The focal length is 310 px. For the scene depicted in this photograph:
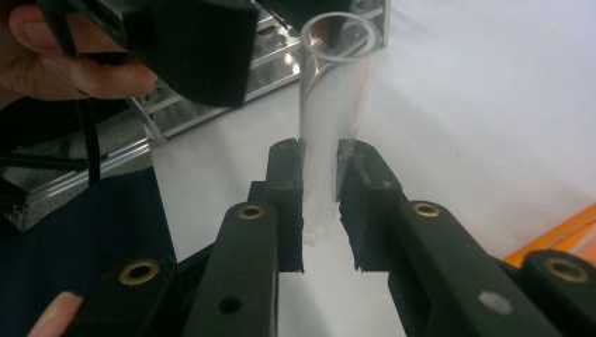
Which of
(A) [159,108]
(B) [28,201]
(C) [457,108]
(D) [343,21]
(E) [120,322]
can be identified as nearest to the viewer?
(E) [120,322]

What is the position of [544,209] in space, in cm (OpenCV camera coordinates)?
(15.2, 2.6, 18.6)

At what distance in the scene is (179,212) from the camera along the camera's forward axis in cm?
23.3

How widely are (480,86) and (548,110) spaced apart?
0.05 meters

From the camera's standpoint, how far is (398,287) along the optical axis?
0.249 feet

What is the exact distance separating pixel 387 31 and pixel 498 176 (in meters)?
0.17

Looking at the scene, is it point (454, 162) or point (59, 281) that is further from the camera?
point (59, 281)

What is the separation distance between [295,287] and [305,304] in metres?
0.01

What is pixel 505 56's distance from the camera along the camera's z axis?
0.894 ft

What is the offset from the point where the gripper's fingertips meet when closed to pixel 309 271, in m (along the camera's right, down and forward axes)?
(-0.001, 0.058, 0.077)

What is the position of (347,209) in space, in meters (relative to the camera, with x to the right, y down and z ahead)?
(0.015, 0.012, 0.091)

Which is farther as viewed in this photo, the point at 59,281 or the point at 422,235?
the point at 59,281

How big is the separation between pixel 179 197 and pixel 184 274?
0.19 metres

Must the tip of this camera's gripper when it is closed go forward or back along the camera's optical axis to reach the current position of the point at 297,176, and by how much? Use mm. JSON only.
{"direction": "back", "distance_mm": 30}

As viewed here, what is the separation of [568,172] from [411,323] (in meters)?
0.20

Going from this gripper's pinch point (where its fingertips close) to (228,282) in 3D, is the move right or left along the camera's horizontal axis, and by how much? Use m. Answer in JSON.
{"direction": "left", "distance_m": 0.021}

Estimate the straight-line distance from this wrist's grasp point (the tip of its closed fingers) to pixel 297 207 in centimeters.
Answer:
3.5

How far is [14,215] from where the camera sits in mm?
1131

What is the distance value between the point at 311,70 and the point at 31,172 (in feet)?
5.36

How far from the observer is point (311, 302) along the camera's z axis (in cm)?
17.9

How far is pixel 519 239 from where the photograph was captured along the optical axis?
17.9 centimetres

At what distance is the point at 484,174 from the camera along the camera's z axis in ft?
0.68

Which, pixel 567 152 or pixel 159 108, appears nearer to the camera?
pixel 567 152

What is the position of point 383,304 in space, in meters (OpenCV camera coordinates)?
(0.048, 0.077, 0.172)

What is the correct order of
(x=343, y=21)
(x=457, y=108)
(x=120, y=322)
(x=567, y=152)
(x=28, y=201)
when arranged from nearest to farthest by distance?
(x=120, y=322)
(x=343, y=21)
(x=567, y=152)
(x=457, y=108)
(x=28, y=201)

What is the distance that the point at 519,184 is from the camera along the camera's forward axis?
0.653ft

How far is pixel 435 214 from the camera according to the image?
72mm
